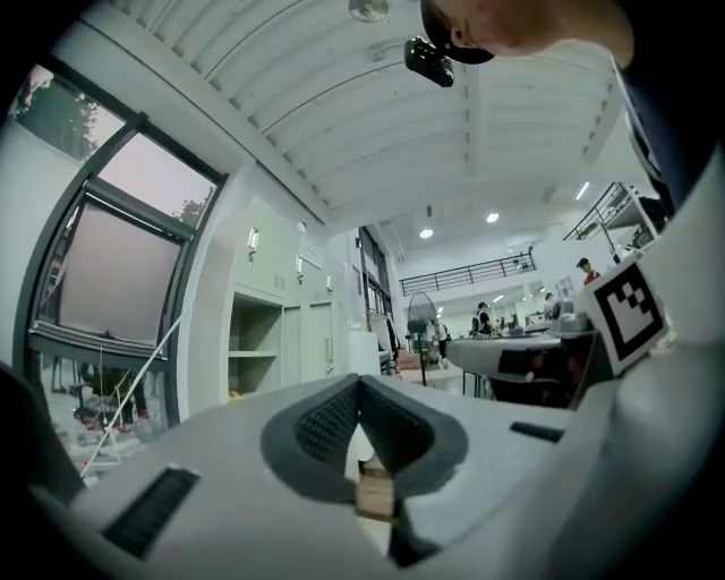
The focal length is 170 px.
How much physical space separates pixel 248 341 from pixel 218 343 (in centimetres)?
39.5

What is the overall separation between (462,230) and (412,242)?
1.78 metres

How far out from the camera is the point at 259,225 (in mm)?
669

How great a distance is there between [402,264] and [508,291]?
3803 millimetres

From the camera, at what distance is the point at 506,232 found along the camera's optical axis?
487.1cm

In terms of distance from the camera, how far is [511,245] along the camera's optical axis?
4.79 meters

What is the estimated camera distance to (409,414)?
6.2 centimetres

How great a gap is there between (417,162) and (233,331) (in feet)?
6.92

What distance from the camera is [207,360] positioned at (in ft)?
1.53

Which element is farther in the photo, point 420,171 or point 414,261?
point 414,261

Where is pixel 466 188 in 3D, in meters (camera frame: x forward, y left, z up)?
(1.509, -1.115, 1.098)

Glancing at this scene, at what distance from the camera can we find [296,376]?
64.1 centimetres

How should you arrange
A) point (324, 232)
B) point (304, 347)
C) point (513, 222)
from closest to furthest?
point (304, 347) → point (324, 232) → point (513, 222)

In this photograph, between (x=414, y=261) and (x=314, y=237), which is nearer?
(x=314, y=237)

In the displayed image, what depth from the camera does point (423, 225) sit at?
5.18 m

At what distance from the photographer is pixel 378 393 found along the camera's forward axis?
0.272 feet

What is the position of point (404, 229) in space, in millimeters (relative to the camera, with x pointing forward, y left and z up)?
(5331, -1405, 2017)

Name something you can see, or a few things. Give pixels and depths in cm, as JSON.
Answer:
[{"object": "open door", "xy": [321, 341], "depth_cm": 65.1}]
